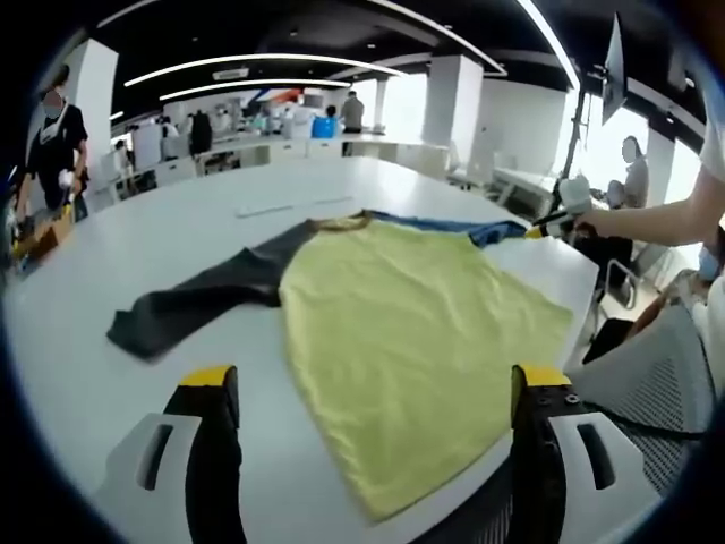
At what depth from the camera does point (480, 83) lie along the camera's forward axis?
3.28 m

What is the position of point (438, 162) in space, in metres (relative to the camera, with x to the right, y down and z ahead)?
(0.967, -1.519, 3.173)

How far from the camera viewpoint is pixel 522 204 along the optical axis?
7.432 feet

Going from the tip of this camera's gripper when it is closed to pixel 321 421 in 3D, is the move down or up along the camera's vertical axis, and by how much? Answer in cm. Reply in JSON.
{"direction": "down", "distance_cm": 6.9}

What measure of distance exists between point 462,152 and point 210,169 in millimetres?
4788

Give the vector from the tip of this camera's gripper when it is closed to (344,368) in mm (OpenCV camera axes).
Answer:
(-22, 40, 75)

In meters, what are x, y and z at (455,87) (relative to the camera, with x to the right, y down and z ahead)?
(1.459, -3.130, 3.150)

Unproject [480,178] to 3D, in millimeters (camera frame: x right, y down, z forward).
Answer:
(1667, -1363, 3255)

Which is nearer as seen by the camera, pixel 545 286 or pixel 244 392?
pixel 244 392

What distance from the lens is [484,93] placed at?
3.70m

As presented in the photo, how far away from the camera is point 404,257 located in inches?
14.20

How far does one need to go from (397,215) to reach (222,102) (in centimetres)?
652.1

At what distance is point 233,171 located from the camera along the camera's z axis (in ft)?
2.71

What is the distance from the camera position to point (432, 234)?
0.42m

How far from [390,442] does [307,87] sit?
7.19m

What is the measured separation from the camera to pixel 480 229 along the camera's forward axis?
0.49 meters

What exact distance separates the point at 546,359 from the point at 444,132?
14.519 feet

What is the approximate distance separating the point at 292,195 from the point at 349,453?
1.885ft

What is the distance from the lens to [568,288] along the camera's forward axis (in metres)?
0.34

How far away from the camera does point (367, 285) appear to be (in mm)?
300

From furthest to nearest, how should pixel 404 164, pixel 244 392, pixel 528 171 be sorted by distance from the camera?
pixel 528 171 → pixel 404 164 → pixel 244 392

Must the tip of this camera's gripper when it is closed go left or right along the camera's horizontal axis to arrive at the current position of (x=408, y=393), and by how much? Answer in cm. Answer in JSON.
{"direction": "right", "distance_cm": 3.3}

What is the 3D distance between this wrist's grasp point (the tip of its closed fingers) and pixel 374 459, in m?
0.09

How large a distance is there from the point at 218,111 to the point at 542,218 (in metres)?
6.48

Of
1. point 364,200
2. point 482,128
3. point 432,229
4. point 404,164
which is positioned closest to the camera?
point 432,229

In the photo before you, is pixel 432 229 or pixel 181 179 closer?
pixel 432 229
